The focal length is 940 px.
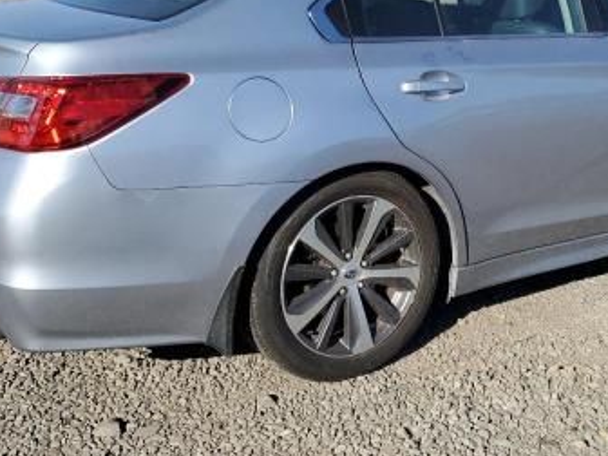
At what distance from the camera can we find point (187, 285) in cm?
286

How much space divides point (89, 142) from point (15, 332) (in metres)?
0.63

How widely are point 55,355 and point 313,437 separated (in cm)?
111

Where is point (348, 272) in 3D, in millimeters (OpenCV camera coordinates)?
(147, 145, 3109)

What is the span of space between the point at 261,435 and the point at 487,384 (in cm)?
80

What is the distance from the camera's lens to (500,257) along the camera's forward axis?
3409 millimetres

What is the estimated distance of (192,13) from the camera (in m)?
2.92

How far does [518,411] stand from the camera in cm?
305

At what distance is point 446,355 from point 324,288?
615mm

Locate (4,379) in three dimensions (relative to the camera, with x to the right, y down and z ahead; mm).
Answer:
(-1010, 508, 3370)

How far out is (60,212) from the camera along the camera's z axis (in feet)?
8.80

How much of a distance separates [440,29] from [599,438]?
146cm

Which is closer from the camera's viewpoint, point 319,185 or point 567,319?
point 319,185

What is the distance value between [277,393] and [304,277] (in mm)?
431

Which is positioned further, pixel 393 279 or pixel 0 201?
pixel 393 279

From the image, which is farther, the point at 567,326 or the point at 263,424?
the point at 567,326

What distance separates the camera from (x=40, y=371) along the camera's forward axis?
3.42 metres

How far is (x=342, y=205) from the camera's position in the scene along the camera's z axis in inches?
119

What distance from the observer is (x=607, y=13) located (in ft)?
11.8

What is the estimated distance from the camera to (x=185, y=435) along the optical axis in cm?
300

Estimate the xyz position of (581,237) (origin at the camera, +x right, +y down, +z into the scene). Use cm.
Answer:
(108, 4, 359)
